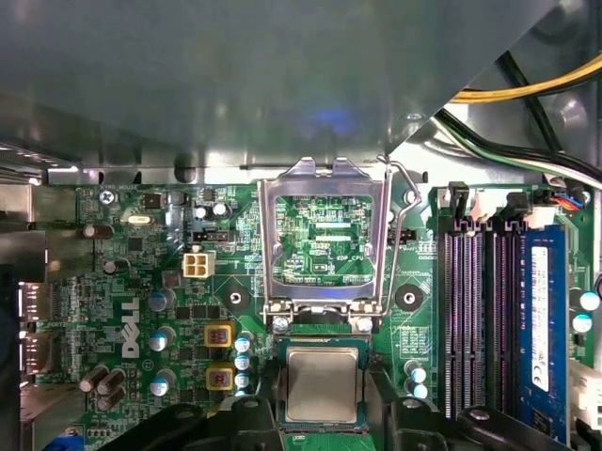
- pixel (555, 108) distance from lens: 170 millimeters.
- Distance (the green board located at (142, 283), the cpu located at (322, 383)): 88 millimeters.
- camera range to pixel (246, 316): 161 millimeters.
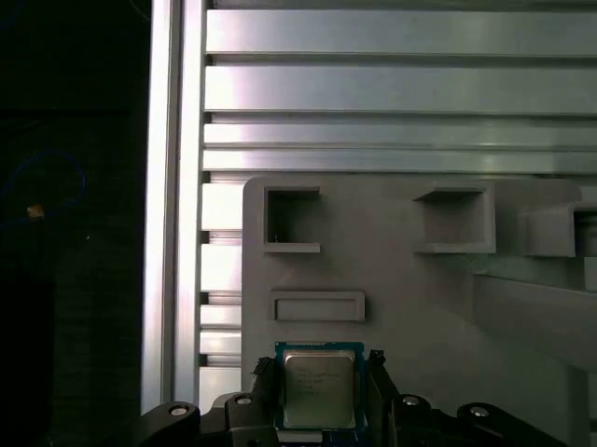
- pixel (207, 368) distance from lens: 240 millimeters.
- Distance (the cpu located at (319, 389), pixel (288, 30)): 225 millimeters.
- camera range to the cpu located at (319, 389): 152 millimeters.
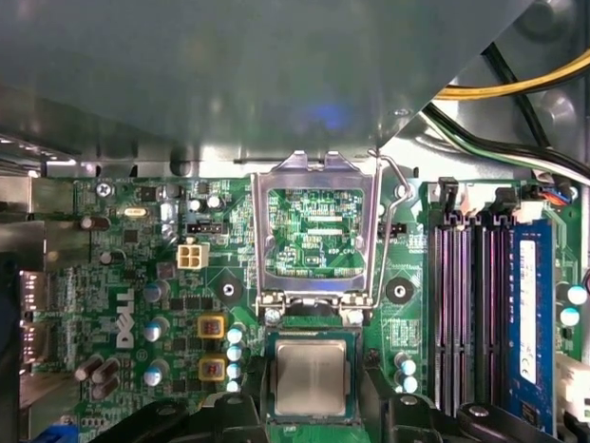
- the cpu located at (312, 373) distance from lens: 157 millimeters.
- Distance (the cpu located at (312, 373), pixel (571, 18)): 201 millimeters.
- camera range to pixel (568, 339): 160 millimeters.
